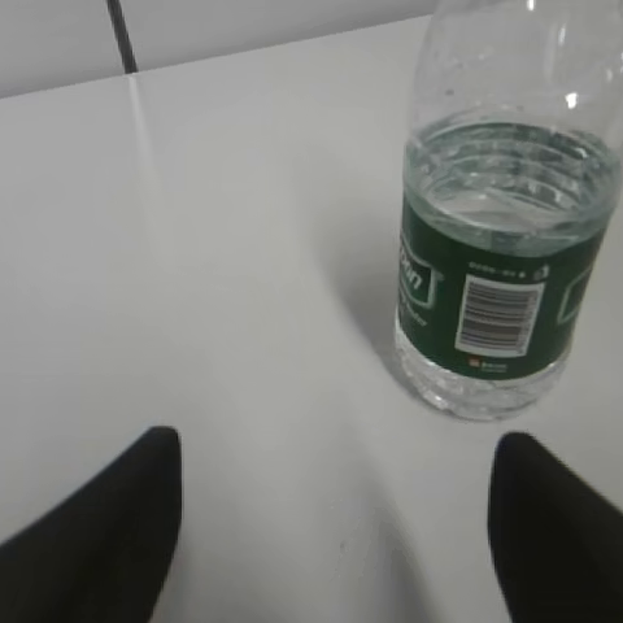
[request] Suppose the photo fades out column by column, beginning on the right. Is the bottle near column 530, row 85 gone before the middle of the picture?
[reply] yes
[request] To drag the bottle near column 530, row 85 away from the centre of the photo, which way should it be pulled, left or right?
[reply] right
